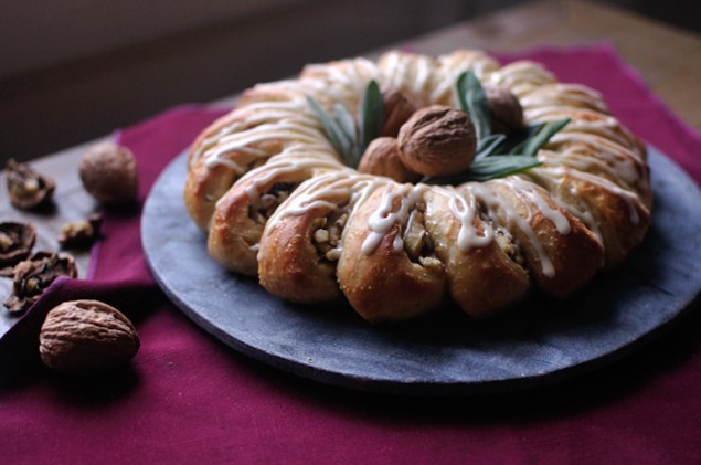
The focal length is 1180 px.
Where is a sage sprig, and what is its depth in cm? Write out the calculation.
Pixel: (496, 144)
Endpoints: (456, 91), (534, 167)
Size in the image = sqrt((534 - 456)**2 + (167 - 91)**2) = 109 px
Real size ~ 5.9 cm
Depth = focal length * real size / size in the image = 1180 * 5.9 / 109 = 63.9 cm
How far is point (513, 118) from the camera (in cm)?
65.1
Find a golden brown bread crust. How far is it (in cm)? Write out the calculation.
Pixel: (420, 217)
Endpoints: (184, 190), (651, 200)
Size in the image = sqrt((651 - 184)**2 + (200 - 190)**2) = 467 px
Real size ~ 23.6 cm
Depth = focal length * real size / size in the image = 1180 * 23.6 / 467 = 59.6 cm
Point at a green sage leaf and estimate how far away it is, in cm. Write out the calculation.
Pixel: (370, 115)
Endpoints: (361, 154), (374, 80)
Size in the image = sqrt((374 - 361)**2 + (154 - 80)**2) = 75 px
Real size ~ 4.2 cm
Depth = focal length * real size / size in the image = 1180 * 4.2 / 75 = 66.1 cm
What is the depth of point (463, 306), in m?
0.575
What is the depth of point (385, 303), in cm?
56.6
